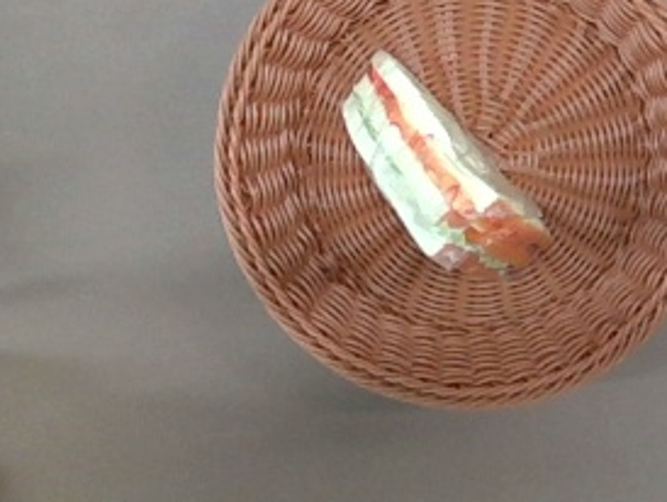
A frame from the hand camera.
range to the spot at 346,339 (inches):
23.1
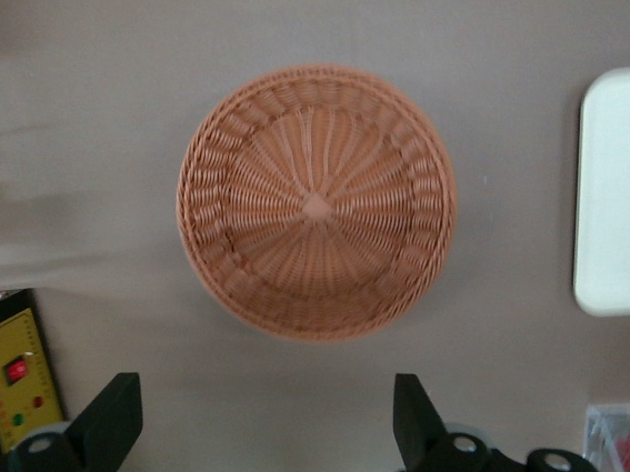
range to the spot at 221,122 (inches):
17.5
